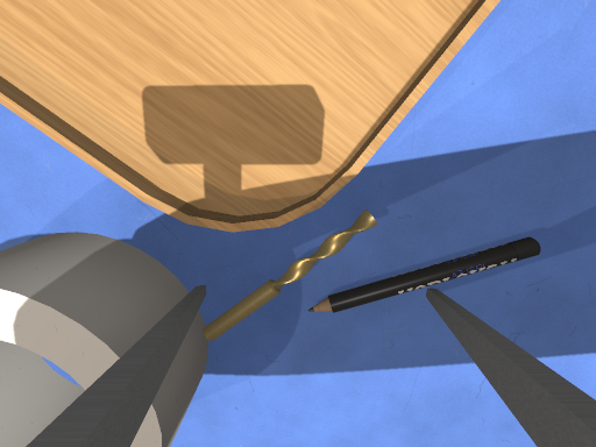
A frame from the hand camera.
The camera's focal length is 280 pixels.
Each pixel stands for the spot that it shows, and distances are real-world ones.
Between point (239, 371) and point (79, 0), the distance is 0.17 m.
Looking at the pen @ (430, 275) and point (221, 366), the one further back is point (221, 366).
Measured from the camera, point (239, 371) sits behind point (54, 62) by 0.04 m.
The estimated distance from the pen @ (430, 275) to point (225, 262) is 0.09 m.
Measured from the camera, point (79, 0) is 0.10 m away.
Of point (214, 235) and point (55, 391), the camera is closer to point (214, 235).
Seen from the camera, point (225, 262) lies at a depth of 0.13 m.
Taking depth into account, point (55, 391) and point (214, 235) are 0.12 m apart.
